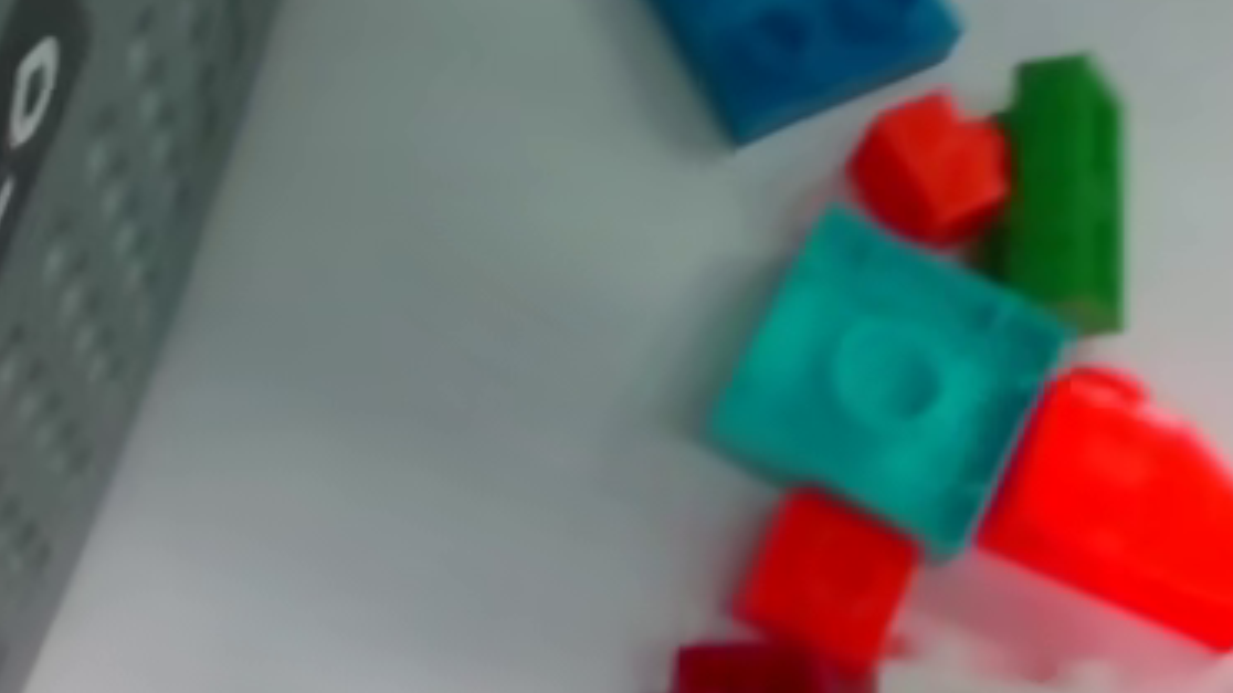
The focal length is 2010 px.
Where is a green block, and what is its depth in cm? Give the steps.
Location: (1055, 250)
Edges: (1052, 61), (1052, 310)
Size in pixels = 310 - 61 = 249 px
Actual size: about 3.1 cm
Distance = focal length * actual size / size in pixels = 2010 * 3.1 / 249 = 25.0 cm
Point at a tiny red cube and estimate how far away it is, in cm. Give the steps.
Location: (929, 167)
Edges: (870, 133), (998, 209)
Size in pixels = sqrt((998 - 870)^2 + (209 - 133)^2) = 149 px
Actual size: about 1.7 cm
Distance = focal length * actual size / size in pixels = 2010 * 1.7 / 149 = 22.9 cm
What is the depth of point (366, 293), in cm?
24.5
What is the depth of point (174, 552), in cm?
23.2
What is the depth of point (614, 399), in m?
0.241
